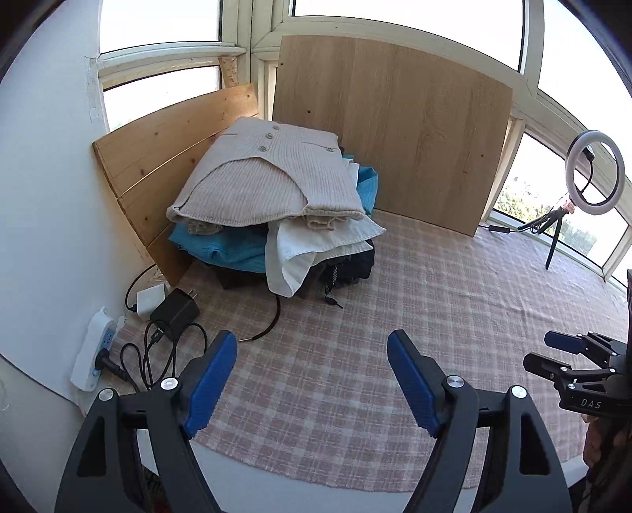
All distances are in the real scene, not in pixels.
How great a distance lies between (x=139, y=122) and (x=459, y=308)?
0.593 metres

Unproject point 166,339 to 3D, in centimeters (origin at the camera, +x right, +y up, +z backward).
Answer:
(-21.5, -10.9, -29.5)

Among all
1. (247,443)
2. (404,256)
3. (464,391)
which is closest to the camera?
(464,391)

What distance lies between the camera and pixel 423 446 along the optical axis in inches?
8.54

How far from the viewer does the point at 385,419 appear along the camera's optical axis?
249mm

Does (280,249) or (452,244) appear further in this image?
(452,244)

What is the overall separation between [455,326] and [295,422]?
287 mm

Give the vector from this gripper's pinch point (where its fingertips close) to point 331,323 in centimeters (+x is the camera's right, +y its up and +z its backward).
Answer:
(2.8, -5.1, -22.0)

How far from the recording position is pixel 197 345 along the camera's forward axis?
0.304 m

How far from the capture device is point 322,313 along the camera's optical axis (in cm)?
36.1

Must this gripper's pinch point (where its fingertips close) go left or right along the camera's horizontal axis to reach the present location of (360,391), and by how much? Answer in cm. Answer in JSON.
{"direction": "right", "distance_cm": 6.2}

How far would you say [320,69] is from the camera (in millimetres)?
438

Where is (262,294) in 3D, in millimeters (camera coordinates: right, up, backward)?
(-80, -46, -379)

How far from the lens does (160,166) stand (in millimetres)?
297

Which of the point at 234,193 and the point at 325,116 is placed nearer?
the point at 234,193

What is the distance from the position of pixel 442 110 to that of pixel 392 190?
25.4cm

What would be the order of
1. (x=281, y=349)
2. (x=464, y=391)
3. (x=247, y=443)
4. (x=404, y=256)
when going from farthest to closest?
(x=404, y=256) → (x=281, y=349) → (x=247, y=443) → (x=464, y=391)

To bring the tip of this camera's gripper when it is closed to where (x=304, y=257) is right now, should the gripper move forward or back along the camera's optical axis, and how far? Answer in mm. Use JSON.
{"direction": "forward", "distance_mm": 156}

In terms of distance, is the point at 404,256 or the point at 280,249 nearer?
the point at 280,249

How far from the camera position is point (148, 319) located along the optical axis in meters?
0.306

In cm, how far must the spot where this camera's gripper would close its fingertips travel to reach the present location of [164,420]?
9.2

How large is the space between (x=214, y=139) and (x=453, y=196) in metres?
0.583

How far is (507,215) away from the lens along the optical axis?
628 millimetres

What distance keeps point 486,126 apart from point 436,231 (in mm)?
309

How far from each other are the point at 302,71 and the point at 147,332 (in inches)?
24.91

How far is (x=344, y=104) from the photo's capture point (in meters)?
0.488

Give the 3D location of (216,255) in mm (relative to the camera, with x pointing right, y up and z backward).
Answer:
(-127, 13, -300)
